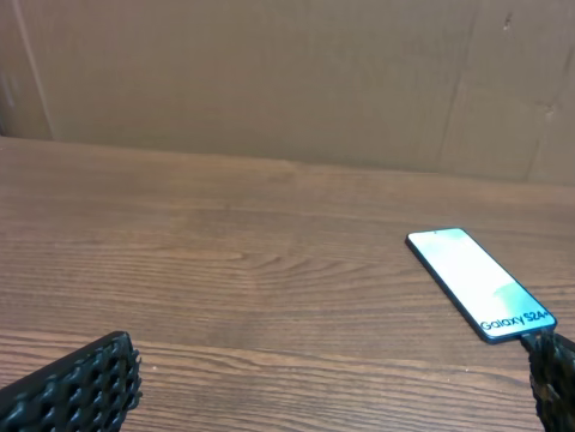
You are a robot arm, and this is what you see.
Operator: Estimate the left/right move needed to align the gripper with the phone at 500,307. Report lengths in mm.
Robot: Right by 158 mm.
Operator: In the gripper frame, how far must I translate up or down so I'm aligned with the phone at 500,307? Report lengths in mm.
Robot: Down by 153 mm.
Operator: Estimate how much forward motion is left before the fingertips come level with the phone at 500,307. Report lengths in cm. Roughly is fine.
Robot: 21 cm.
